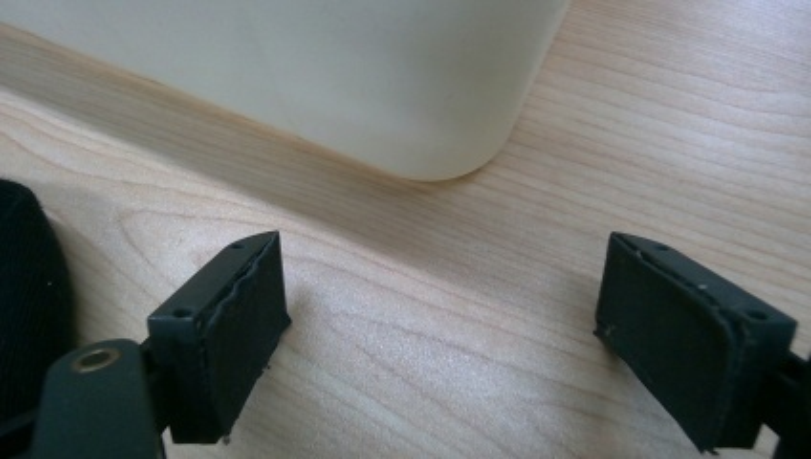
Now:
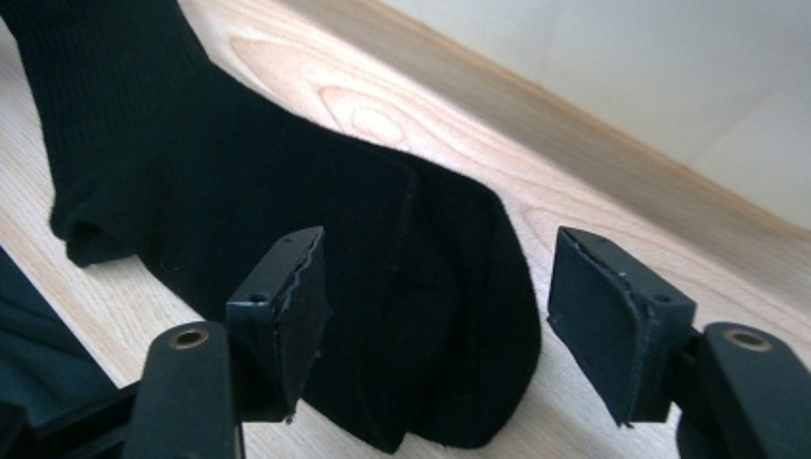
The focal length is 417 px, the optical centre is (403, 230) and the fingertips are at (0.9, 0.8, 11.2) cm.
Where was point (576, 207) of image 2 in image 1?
[185, 202]
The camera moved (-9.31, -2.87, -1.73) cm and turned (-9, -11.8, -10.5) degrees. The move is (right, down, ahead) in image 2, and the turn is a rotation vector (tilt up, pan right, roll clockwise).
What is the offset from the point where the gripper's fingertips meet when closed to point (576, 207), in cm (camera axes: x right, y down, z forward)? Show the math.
In image 1: (185, 202)
Lens distortion: small
Without the rotation = (185, 202) rotated by (9, 11.8, 10.5) degrees = (294, 110)
Parallax in x = 294 - 576 = -282 px
Pixels from centre = 294 - 403 = -109 px
Depth = (focal length · move right - pixels from centre · move ahead) / parallax = (417 · (-9.31) - (-109) · (-1.73)) / (-282) = (-3882.27 - 188.57) / (-282) = -4070.84 / (-282) = 14.4 cm
Right of the camera = (x - centre x) · depth / focal length = (576 - 403) · 14.4 / 417 = 6.0 cm
Down from the camera = (y - centre y) · depth / focal length = (207 - 230) · 14.4 / 417 = -0.8 cm
From the fingertips = (right, down, depth) - fingertips = (6.0, -0.8, 14.4) - (0.9, 0.8, 11.2) = (5.1, -1.6, 3.2) cm
Between the fingers? no
